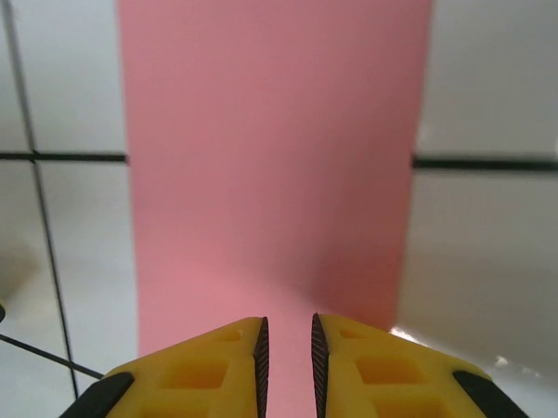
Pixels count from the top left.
In its own frame, the gripper should go toward the pink sheet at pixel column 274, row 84 by 0.2 inches to the left and 2.2 inches up.
Along the tool axis, the pink sheet sits beyond the tool tip by 1.4 inches.
